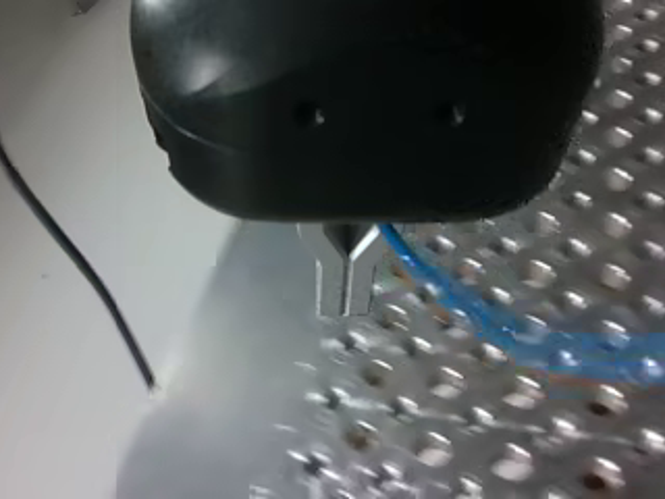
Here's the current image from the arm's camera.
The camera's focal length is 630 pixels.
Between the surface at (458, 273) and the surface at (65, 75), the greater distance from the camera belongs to the surface at (65, 75).
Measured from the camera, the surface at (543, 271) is 0.195 meters away.
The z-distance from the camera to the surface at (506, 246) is 0.205 meters.
